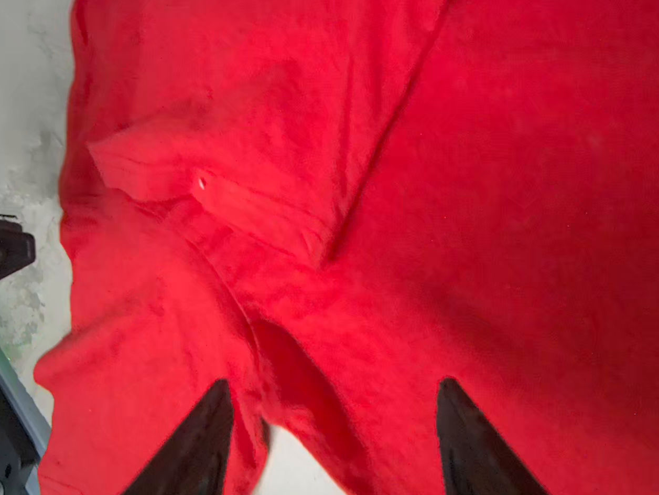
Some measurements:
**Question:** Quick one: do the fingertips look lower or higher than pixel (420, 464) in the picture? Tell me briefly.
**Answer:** The fingertips are higher in the picture.

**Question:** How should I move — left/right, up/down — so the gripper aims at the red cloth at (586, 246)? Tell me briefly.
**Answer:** 3.6 in right and 0.8 in up should do it.

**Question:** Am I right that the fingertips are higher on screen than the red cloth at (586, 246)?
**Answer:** No.

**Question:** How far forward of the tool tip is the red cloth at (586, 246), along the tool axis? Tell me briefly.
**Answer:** 1.7 in or so.

